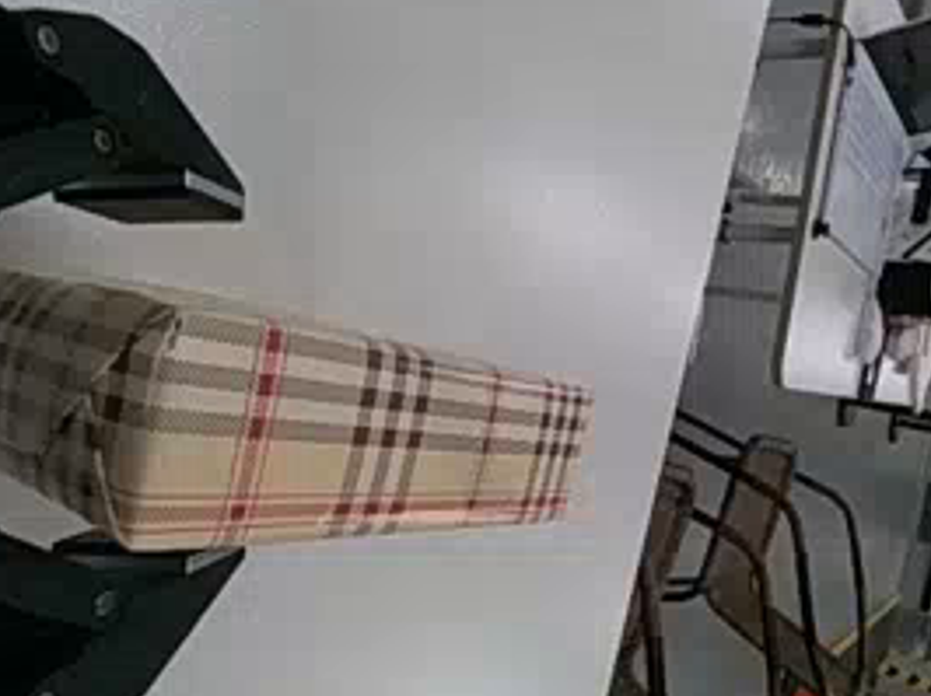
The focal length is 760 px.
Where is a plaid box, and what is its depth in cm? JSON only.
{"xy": [215, 424], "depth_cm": 9.7}
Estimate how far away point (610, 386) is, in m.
0.391
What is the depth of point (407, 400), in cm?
12.6
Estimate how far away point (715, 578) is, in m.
1.722
